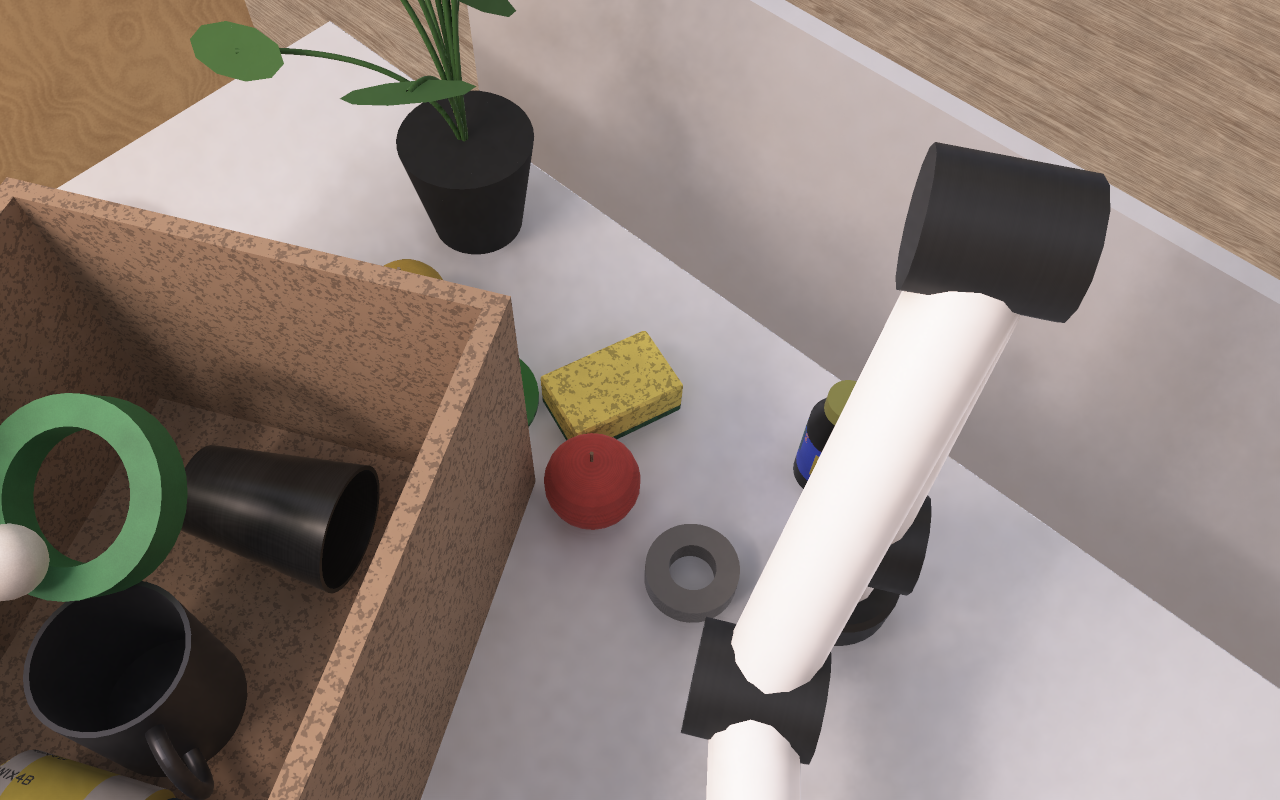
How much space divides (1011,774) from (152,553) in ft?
1.719

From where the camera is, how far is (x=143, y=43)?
105.2 centimetres

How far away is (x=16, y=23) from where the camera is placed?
0.941 m

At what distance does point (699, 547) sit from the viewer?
2.258ft

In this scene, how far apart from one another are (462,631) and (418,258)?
34.2 centimetres

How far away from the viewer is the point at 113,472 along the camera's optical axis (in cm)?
71.9

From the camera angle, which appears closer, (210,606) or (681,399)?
(210,606)

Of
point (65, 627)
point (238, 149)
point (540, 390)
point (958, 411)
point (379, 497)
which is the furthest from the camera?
point (238, 149)

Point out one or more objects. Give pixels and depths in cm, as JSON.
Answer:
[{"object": "mug", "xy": [126, 673], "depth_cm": 64.4}]

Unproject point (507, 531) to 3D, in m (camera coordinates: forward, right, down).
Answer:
(0.676, -0.088, 0.088)

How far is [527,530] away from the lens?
0.710 m

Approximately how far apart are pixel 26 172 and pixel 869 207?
2.765 ft

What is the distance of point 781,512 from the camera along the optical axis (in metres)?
0.722

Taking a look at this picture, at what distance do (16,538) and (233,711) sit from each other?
172mm

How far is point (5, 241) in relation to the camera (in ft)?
1.869

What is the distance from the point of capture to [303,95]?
0.925m

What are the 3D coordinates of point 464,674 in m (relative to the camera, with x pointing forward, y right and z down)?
(0.652, -0.113, 0.176)

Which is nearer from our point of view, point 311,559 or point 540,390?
point 311,559
